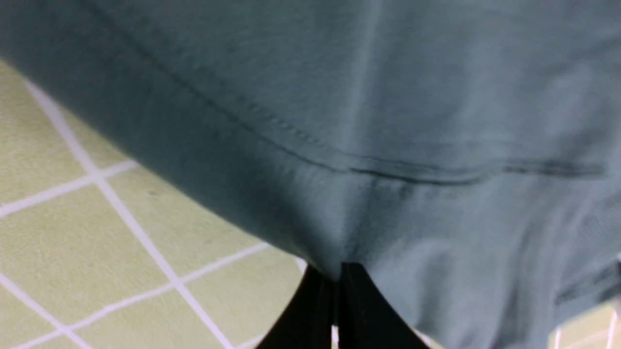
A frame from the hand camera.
which of the surface at [115, 42] and the surface at [250, 264] does the camera see from farther away
Tell me briefly.
The surface at [250, 264], I'd say.
The surface at [28, 174] or the surface at [529, 171], farther from camera? Tell me briefly.
the surface at [529, 171]
Okay, how far behind the surface at [279, 32] does the surface at [571, 181] sit? Answer in a sentence.
The surface at [571, 181] sits 56 mm further back.
